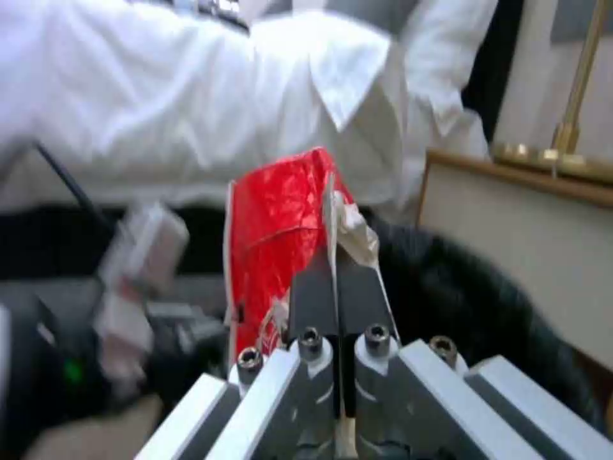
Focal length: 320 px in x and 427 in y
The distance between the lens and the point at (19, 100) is 0.409 m.
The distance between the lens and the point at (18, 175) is 0.419 m.
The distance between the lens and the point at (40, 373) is 0.167 m.
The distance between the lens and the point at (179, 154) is 0.495 m.
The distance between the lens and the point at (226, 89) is 0.526 m.
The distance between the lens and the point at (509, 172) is 0.504 m.
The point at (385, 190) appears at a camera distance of 0.634 m.
